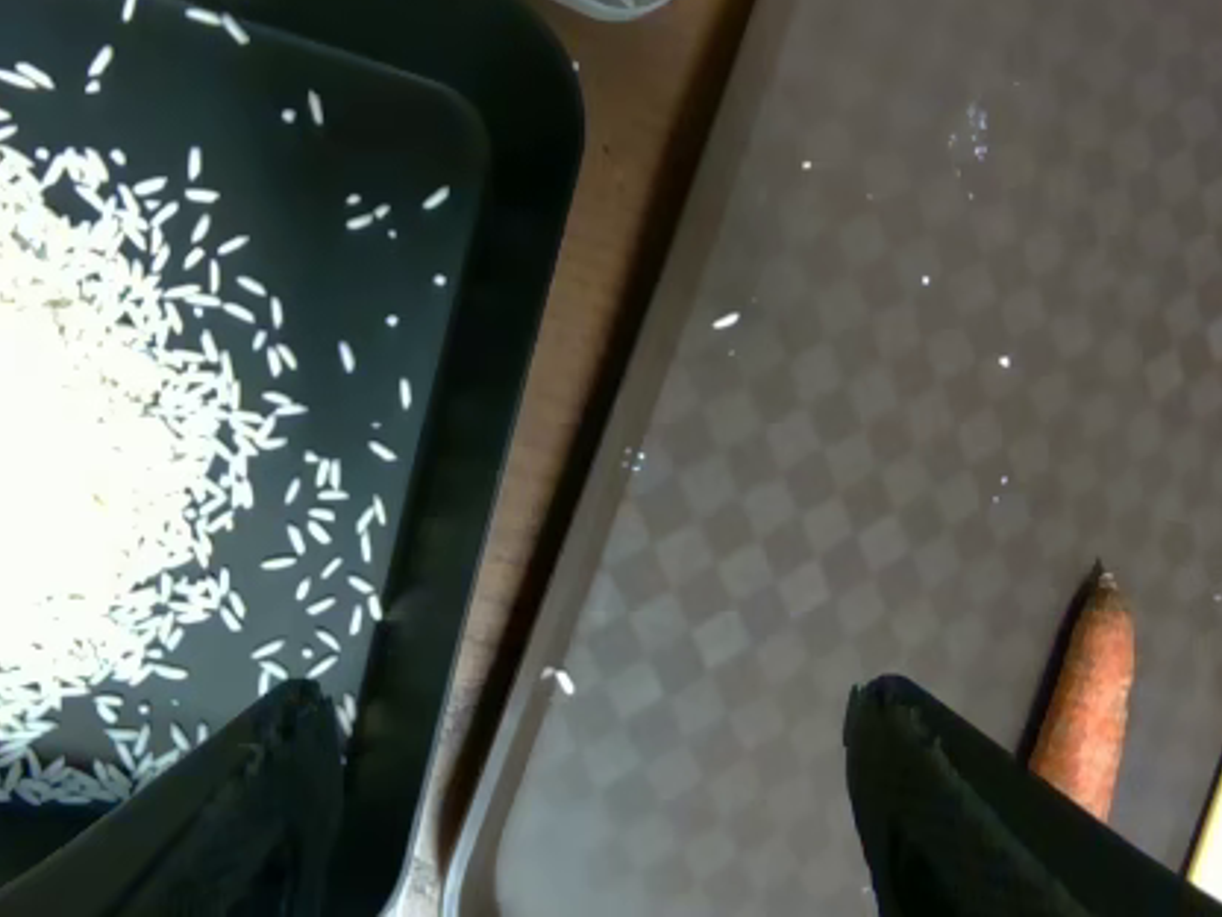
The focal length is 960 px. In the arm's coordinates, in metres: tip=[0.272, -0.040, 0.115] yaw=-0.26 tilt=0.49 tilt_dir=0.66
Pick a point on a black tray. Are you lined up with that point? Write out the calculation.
Black tray: at (450, 60)
Where the gripper would land: (411, 505)
Error right in the picture ≈ 0.007 m
Error up in the picture ≈ 0.093 m
Picture right, in the arm's axes = (cos(yaw), sin(yaw)) = (cos(-0.26), sin(-0.26)) = (0.966, -0.257)
Picture up, in the arm's axes = (-sin(yaw), cos(yaw)) = (0.257, 0.966)
Move = error right × picture right + error up × picture up = 0.007 × (0.966, -0.257) + 0.093 × (0.257, 0.966) = (0.031, 0.088) m
New position = tip + move = (0.272, -0.040) + (0.031, 0.088) = (0.303, 0.048) m
Length of the move = √(0.031² + 0.088²) = 0.093 m
Lined up (within 0.02 m)? 0.093 ≥ 0.02, so no
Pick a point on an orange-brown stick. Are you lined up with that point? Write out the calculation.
Orange-brown stick: at (1085, 724)
Where the gripper would land: (411, 505)
Error right in the picture ≈ 0.176 m
Error up in the picture ≈ -0.066 m
Picture right, in the arm's axes = (cos(yaw), sin(yaw)) = (cos(-0.26), sin(-0.26)) = (0.966, -0.257)
Picture up, in the arm's axes = (-sin(yaw), cos(yaw)) = (0.257, 0.966)
Move = error right × picture right + error up × picture up = 0.176 × (0.966, -0.257) + (-0.066) × (0.257, 0.966) = (0.153, -0.109) m
New position = tip + move = (0.272, -0.040) + (0.153, -0.109) = (0.425, -0.149) m
Length of the move = √(0.153² + (-0.109)²) = 0.188 m
Lined up (within 0.02 m)? 0.188 ≥ 0.02, so no
